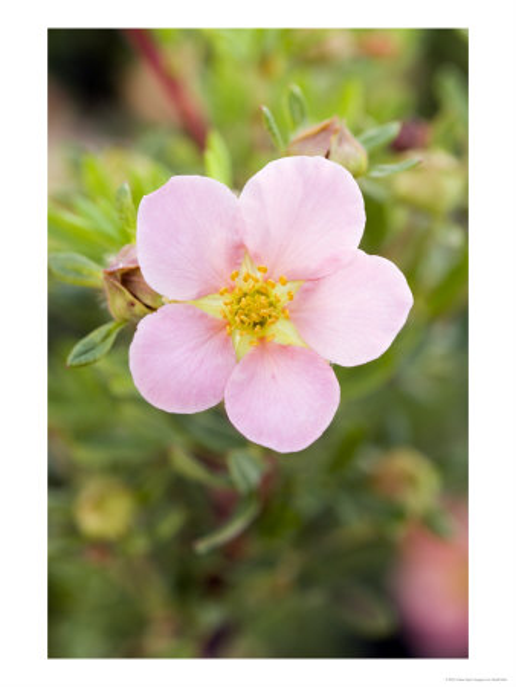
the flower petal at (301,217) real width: 1.3 centimeters.
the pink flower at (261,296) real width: 2.9 centimeters.
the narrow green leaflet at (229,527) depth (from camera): 16.2 centimeters.
